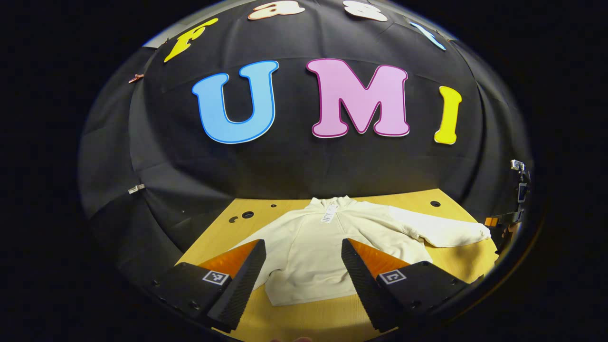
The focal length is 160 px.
Input: Compute the depth of point (x=224, y=187) in camera coordinates.
Options: 36.9 cm | 66.6 cm
Output: 66.6 cm
Input: Along the viewing direction, how far away is the cream garment seen at (x=308, y=247)?
Options: 100.3 cm | 64.0 cm | 40.8 cm
Output: 40.8 cm
Input: dist point (x=380, y=112) to point (x=213, y=154)?
Options: 111.6 cm | 65.3 cm
Output: 65.3 cm
Input: is point (x=429, y=154) closer than 30 cm to the camera
Options: No | Yes
Output: No
Input: What's the camera depth reading for point (x=285, y=248)?
Options: 67.6 cm | 23.7 cm | 40.1 cm
Output: 40.1 cm
Input: which one is more distant point (x=231, y=271) or point (x=281, y=115)
Options: point (x=231, y=271) | point (x=281, y=115)
Output: point (x=281, y=115)
Input: depth of point (x=213, y=154)
Options: 22.6 cm | 55.0 cm | 35.3 cm | 85.7 cm
Output: 55.0 cm
Input: What is the depth value of point (x=380, y=112)?
Options: 73.7 cm | 41.6 cm
Output: 41.6 cm
